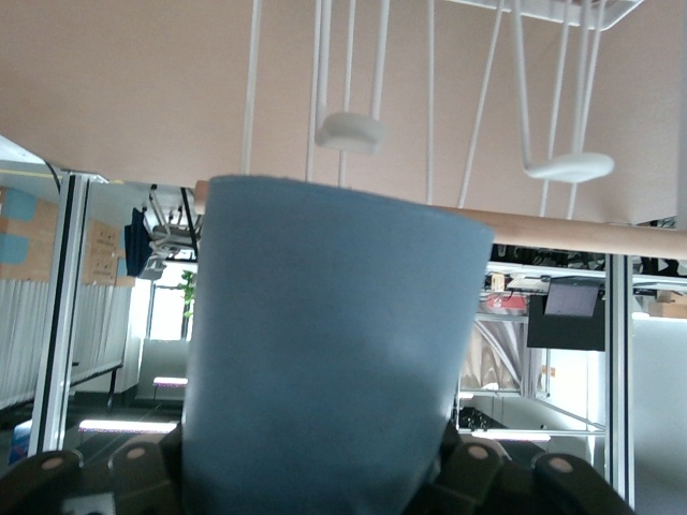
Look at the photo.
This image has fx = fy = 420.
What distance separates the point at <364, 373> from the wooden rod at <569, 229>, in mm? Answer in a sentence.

Between the point at <364, 373> and the wooden rod at <569, 229>, the distance is 132 millimetres.

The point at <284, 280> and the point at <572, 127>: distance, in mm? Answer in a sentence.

The segment joining the point at <284, 280> and the point at <572, 127> has a length of 470 millimetres.

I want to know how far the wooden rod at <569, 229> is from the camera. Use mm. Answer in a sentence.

From the viewpoint of this photo, the wooden rod at <569, 229> is 182 millimetres away.

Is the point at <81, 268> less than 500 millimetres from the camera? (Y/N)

N

